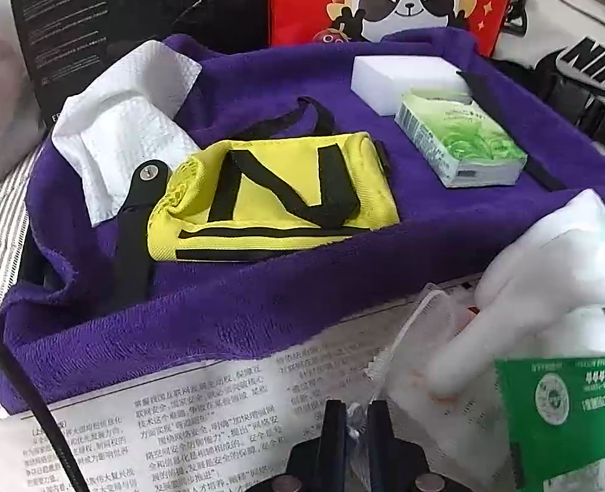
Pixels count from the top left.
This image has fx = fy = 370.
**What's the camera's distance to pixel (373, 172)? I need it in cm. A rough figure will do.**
15

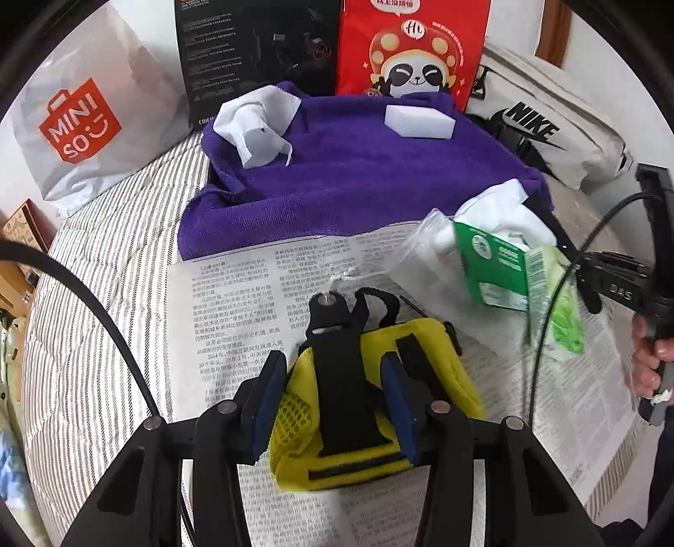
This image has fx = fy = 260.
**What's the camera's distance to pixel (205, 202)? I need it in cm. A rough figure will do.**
15

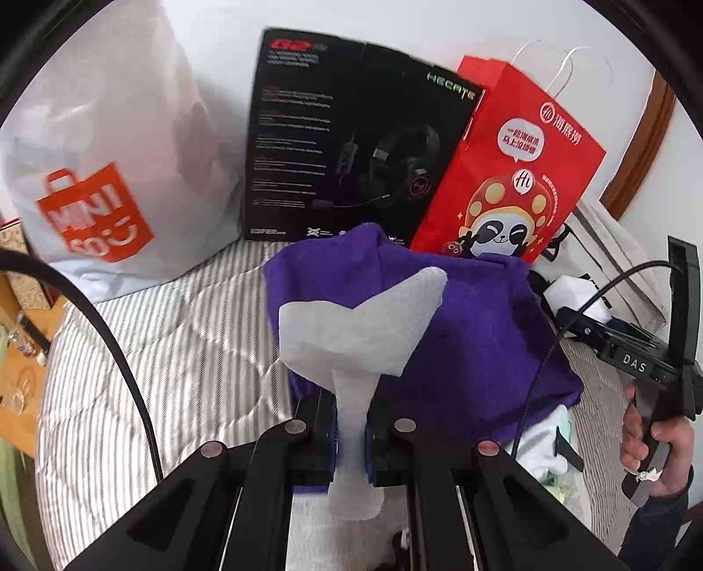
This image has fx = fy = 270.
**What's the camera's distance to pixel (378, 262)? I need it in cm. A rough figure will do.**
26

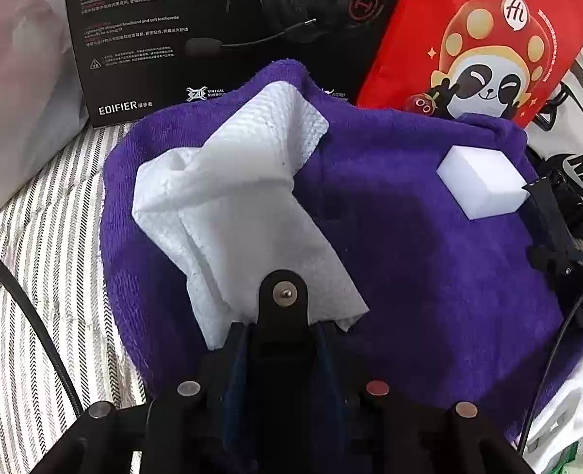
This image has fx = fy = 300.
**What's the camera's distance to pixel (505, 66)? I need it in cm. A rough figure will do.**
18

